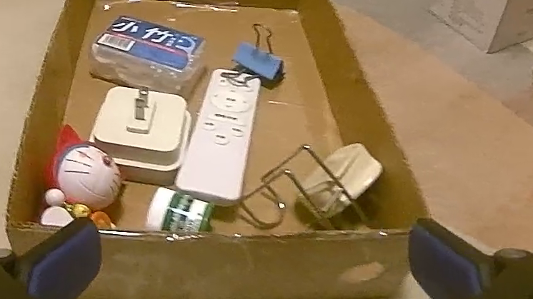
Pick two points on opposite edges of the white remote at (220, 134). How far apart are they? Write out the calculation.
Real size ≈ 3.9 cm
Endpoints: (195, 126), (249, 144)
Apparent size = √((249 - 195)² + (144 - 126)²) = 57 px
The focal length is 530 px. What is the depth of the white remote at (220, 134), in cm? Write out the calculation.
Depth = focal length × real size / apparent size = 530 × 3.9 / 57 = 36.3 cm
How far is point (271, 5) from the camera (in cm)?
54.2
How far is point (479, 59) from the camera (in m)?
0.540
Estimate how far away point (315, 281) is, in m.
0.270
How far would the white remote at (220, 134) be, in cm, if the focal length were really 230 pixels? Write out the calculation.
Depth = focal length × real size / apparent size = 230 × 3.9 / 57 = 15.7 cm
